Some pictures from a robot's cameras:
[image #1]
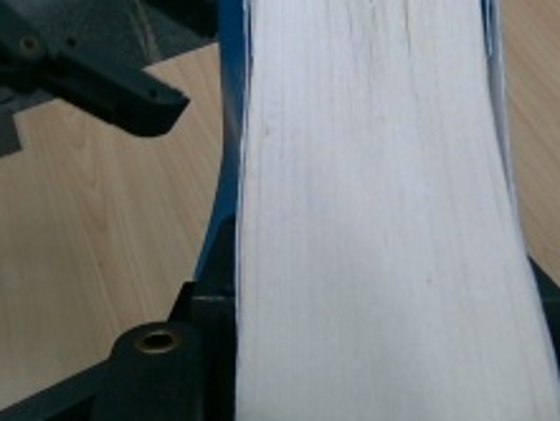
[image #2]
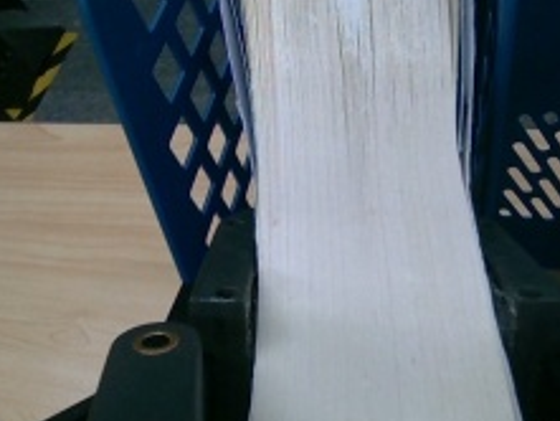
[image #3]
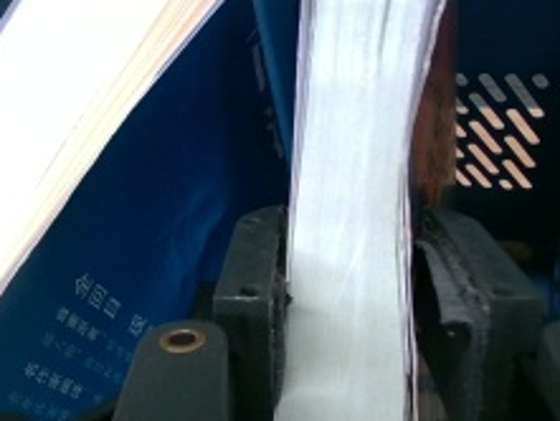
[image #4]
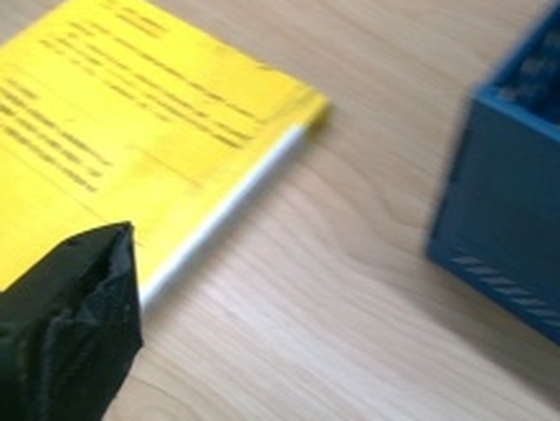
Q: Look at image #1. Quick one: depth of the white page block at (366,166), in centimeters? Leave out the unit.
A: 8.1
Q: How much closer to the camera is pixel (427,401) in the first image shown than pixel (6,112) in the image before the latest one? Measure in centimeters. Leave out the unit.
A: 6.0
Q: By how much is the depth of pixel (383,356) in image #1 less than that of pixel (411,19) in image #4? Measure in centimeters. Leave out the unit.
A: 22.4
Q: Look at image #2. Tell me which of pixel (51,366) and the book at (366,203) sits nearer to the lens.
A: book at (366,203)
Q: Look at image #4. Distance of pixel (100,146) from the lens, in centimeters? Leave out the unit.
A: 23.4
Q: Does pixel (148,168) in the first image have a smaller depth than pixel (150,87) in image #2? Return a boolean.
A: false
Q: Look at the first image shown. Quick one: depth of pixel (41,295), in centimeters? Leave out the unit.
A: 39.7
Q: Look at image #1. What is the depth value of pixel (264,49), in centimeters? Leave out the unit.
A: 8.9
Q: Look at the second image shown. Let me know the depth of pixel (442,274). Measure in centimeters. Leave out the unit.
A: 8.0
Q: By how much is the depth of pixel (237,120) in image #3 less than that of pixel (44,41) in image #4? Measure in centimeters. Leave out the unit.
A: 11.2
